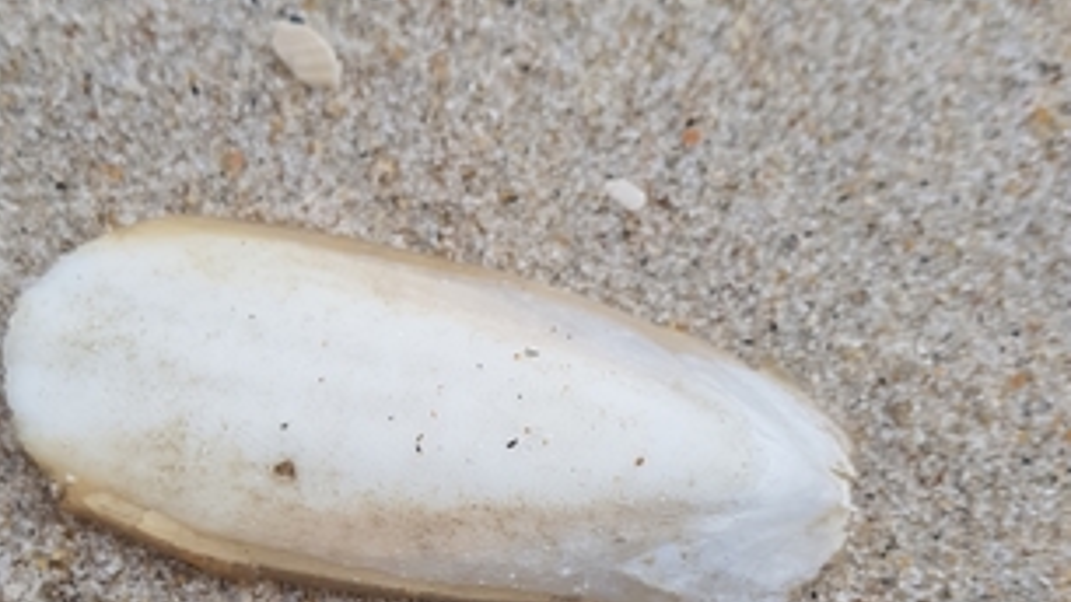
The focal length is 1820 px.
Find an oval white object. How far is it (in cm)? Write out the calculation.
Position in the image: (418, 428)
Edges: (5, 344), (845, 519)
Span in the image = sqrt((845 - 5)^2 + (519 - 344)^2) = 858 px
Physical span: about 9.8 cm
Distance = focal length * physical span / span in the image = 1820 * 9.8 / 858 = 20.8 cm
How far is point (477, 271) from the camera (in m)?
0.214
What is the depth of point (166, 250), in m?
0.209
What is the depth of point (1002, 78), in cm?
21.9
